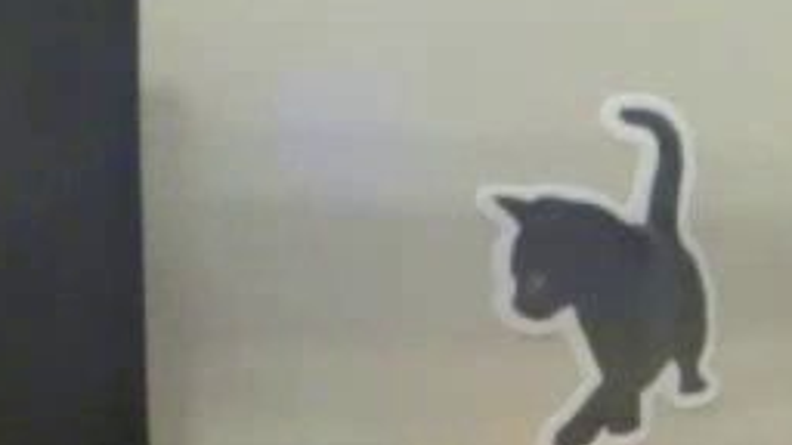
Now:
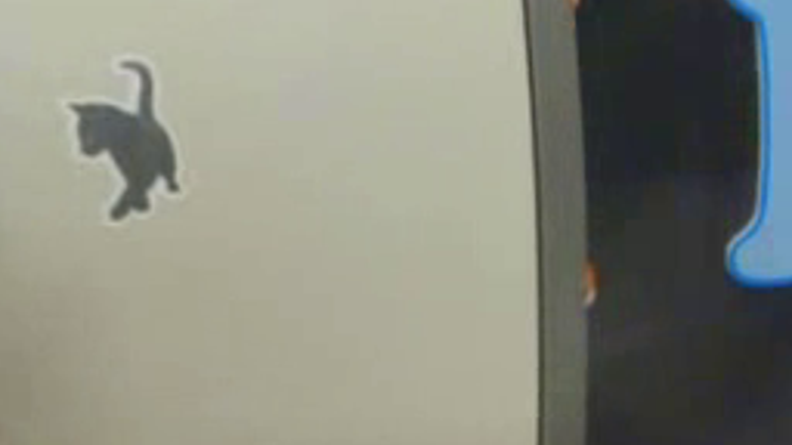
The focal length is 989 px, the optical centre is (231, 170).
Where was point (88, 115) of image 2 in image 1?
[515, 209]
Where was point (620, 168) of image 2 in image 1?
out of view
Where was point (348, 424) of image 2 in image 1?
out of view
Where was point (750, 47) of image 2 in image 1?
out of view
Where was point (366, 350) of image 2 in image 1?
out of view
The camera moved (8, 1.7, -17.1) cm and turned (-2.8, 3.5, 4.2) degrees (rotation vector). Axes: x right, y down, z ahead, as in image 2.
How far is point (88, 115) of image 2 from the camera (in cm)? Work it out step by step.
Match in image 1: (515, 209)
Lens distortion: too large to triangulate
Depth by eye ≈ 31.7 cm
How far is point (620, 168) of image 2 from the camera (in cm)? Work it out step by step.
Match in image 1: out of view, so can't triangulate
Depth by eye ≈ 67.2 cm
